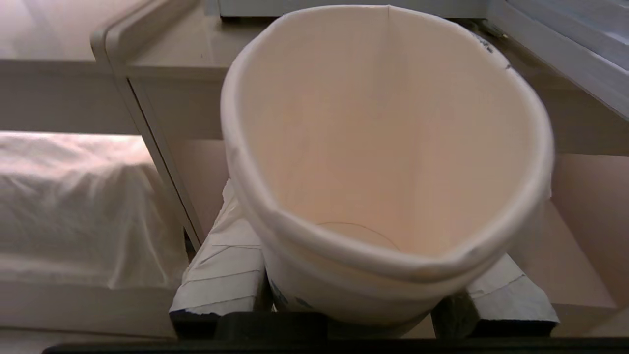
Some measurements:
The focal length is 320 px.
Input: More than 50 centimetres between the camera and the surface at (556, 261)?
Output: yep
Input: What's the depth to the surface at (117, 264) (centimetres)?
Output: 69 centimetres
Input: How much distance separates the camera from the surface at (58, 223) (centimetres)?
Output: 70 centimetres
